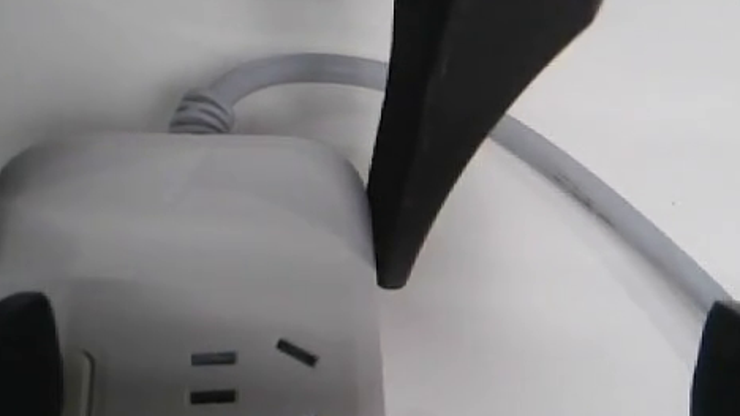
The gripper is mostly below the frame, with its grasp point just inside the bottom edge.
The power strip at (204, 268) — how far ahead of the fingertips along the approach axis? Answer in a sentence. Along where the gripper points, the separation between its tips and the power strip at (204, 268) is 2.9 cm.
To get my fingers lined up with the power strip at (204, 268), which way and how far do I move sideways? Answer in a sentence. The left/right displacement of the power strip at (204, 268) relative to the tool tip is 3.1 cm left.
